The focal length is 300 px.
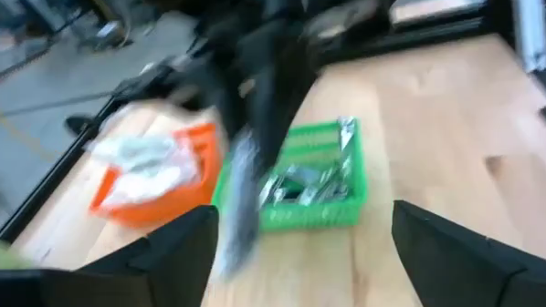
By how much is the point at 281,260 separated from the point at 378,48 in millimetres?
411

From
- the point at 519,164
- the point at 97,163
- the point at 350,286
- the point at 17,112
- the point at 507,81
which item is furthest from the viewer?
the point at 17,112

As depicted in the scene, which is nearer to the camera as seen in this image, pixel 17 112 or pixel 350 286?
pixel 350 286

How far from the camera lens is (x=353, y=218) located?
0.917ft

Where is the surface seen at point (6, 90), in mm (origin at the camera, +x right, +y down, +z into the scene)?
(-3294, -780, 3677)

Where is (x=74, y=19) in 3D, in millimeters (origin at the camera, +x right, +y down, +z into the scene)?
(-2708, -1831, 4056)

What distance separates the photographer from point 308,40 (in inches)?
6.84

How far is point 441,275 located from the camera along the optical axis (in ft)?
0.25

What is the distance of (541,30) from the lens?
37.9 cm

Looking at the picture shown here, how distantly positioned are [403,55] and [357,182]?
1.064 feet

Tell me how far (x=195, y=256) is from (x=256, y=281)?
22.9 cm

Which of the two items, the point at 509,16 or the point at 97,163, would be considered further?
the point at 97,163

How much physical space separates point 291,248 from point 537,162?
0.867 feet

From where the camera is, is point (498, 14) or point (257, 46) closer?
point (257, 46)

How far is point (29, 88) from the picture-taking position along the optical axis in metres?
3.52

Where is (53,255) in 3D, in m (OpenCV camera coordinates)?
(-0.297, 0.138, 0.397)

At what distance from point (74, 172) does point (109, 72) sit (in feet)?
10.31

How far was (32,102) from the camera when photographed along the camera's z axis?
125.02 inches

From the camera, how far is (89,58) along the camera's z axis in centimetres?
372.1

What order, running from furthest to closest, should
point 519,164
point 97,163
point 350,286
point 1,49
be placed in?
point 1,49
point 97,163
point 519,164
point 350,286

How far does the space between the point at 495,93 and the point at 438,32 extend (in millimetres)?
175

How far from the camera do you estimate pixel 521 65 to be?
40.0cm

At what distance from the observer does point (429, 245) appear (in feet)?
0.27
